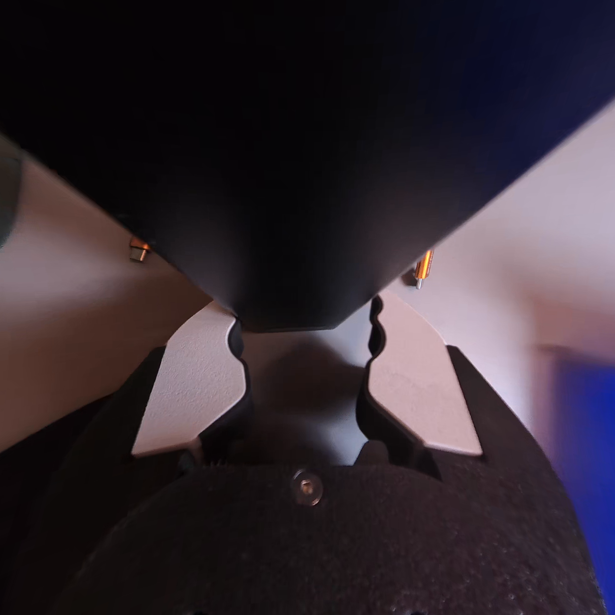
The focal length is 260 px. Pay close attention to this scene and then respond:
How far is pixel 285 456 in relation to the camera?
133mm

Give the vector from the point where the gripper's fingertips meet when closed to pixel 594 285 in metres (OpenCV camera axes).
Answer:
(0.180, -0.005, 0.017)

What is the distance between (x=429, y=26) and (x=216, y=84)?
0.073 feet

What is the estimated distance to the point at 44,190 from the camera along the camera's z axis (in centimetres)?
15.6

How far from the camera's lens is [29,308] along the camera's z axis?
142mm

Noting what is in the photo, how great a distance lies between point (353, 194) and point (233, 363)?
62 mm

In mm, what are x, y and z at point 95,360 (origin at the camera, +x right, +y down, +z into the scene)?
(-113, 28, 138)

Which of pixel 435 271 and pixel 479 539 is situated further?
pixel 435 271

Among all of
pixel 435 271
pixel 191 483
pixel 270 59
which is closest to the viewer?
pixel 270 59

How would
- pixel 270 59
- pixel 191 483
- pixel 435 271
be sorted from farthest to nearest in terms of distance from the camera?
pixel 435 271
pixel 191 483
pixel 270 59

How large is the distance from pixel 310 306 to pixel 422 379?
4.3 cm

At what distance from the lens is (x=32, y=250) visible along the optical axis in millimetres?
148

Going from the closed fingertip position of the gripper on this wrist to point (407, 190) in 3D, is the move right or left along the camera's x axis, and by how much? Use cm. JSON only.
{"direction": "right", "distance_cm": 1.7}

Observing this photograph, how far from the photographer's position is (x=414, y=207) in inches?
1.86

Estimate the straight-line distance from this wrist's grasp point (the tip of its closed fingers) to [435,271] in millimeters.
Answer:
81

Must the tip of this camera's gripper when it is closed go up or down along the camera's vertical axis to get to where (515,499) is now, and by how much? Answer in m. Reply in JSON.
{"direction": "down", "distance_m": 0.047}

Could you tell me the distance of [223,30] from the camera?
0.94 inches

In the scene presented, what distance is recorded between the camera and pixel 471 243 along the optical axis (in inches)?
6.42

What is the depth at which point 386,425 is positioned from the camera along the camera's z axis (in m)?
0.068

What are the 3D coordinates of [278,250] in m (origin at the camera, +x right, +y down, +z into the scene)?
(-0.007, -0.013, 0.059)

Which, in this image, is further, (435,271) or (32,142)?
(435,271)

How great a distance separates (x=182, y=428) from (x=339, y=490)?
0.132ft

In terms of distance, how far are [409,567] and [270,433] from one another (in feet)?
0.341

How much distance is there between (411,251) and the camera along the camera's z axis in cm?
6.2

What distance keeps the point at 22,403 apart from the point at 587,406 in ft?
1.002

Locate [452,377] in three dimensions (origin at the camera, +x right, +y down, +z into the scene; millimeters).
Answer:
(44, 21, 78)

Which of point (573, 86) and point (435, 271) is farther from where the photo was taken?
point (435, 271)
